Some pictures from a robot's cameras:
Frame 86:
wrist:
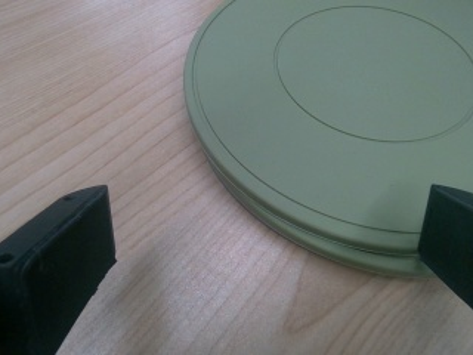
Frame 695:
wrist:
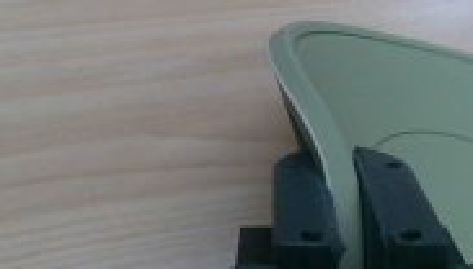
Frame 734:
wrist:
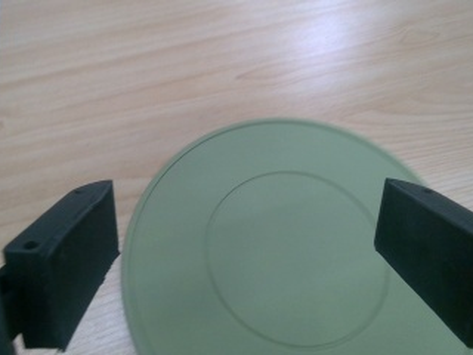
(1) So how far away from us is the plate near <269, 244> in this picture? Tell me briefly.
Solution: About 15.3 cm from the camera.
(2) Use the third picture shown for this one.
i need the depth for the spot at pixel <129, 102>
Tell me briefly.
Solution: Looks like 20.4 cm.
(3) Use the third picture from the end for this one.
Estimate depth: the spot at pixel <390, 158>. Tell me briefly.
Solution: 10.3 cm.
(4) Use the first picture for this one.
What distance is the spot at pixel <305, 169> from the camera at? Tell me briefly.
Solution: Roughly 10.2 cm.
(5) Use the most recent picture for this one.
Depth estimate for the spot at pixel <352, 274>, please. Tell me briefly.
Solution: That's 14.8 cm.
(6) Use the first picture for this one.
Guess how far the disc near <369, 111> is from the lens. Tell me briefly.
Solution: 11.5 cm or so.
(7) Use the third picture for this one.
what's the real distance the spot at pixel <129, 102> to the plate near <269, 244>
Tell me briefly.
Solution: roughly 12.8 cm
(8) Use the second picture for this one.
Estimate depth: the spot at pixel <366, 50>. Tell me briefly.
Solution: Looks like 17.9 cm.
